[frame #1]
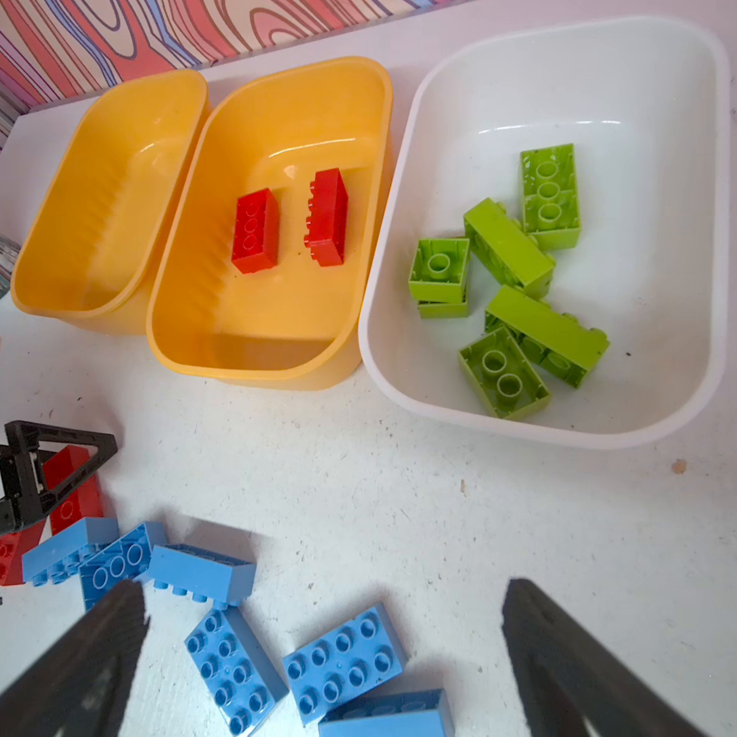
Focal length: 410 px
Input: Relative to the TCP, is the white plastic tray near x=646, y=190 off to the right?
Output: Yep
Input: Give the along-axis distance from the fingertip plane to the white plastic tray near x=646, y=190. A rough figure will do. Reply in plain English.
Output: 22 cm ahead.
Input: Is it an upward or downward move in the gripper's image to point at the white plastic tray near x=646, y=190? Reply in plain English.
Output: Camera frame says up.
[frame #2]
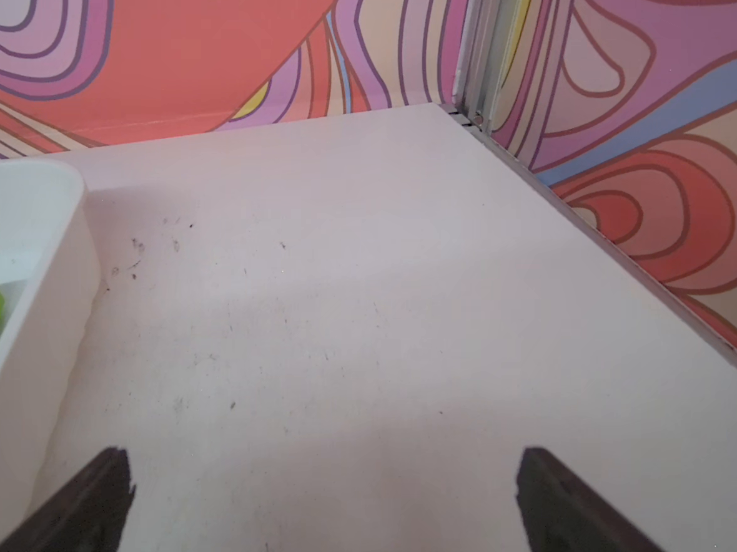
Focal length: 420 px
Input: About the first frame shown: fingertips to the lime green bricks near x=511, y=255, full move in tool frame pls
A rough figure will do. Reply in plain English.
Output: Move 12 cm right, 3 cm up and 19 cm forward.
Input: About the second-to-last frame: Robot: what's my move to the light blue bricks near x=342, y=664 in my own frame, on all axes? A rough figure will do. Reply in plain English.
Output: 1 cm right, 15 cm down and 7 cm forward to reach the light blue bricks near x=342, y=664.
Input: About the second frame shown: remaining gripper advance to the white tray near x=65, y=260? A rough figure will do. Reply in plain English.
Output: About 11 cm.
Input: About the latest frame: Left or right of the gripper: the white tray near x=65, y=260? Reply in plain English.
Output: Going by the photo, left.
